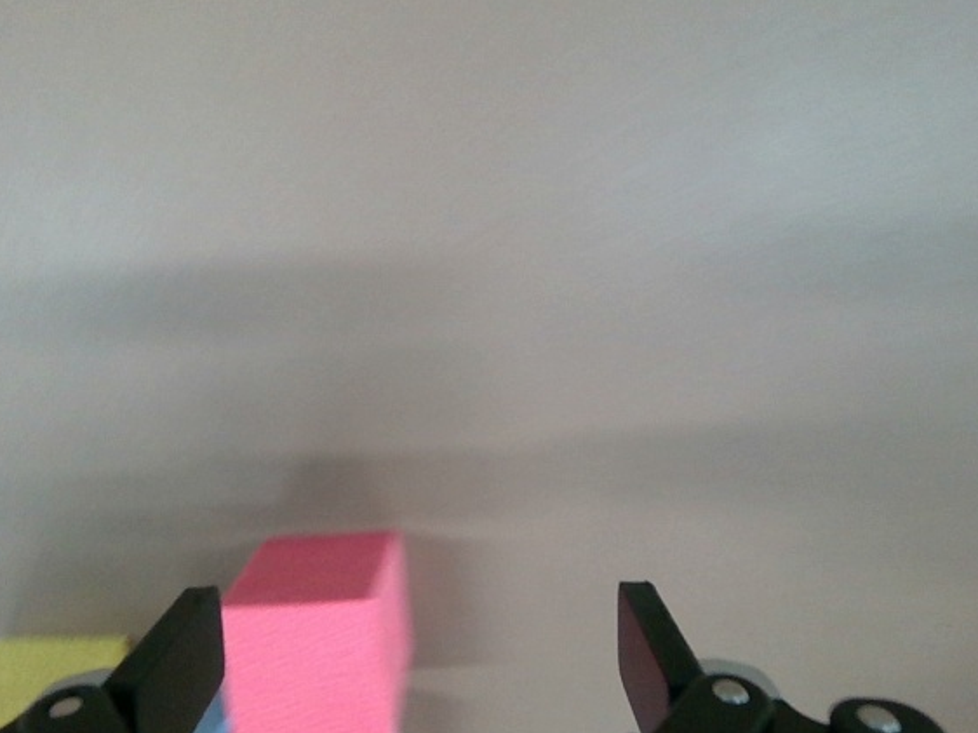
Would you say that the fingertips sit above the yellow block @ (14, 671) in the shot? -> Yes.
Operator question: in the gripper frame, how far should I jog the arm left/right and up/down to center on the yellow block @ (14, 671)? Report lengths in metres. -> It's 0.182 m left and 0.092 m down.
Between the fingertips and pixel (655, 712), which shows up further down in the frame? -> Pixel (655, 712) is further down in the frame.
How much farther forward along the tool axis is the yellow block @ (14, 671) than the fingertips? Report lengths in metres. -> It's 0.115 m.
